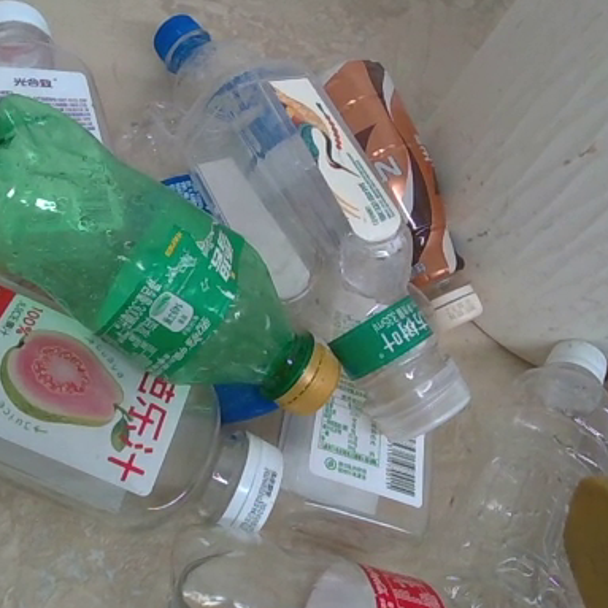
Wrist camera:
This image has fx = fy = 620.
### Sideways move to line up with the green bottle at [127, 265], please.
0.041 meters to the left.

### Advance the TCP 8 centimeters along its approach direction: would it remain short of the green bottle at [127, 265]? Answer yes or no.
Yes.

